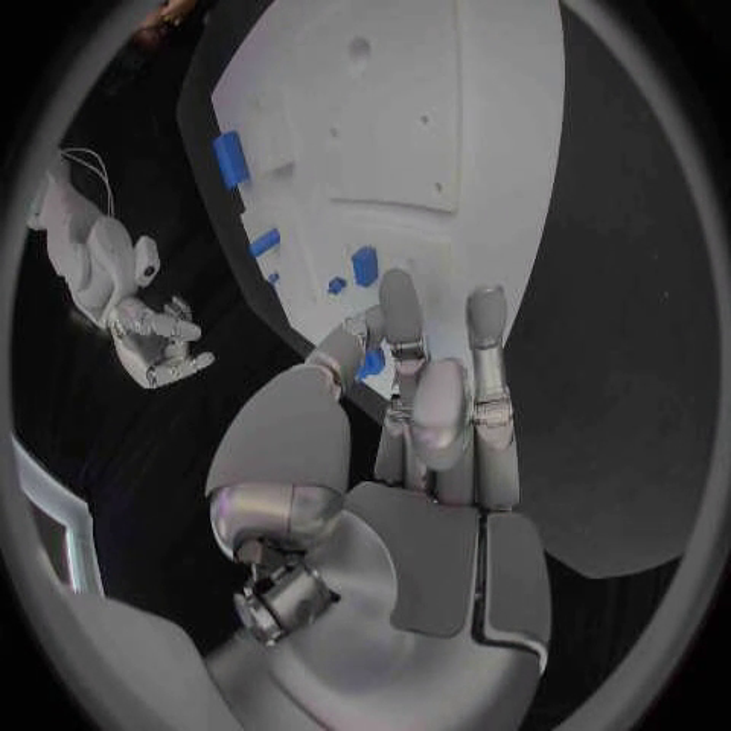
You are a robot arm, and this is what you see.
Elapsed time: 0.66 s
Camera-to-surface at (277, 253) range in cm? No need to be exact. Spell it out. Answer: twenty-six centimetres
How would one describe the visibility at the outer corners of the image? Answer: Dark, with heavy vignetting
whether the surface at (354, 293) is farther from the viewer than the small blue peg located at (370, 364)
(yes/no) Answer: no
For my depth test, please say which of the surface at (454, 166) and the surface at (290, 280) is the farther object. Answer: the surface at (290, 280)
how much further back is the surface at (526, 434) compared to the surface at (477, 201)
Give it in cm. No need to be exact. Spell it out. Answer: seven centimetres
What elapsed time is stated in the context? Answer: 0.66 s
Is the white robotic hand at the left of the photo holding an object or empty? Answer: Empty
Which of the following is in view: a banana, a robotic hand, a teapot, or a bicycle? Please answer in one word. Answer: Hand
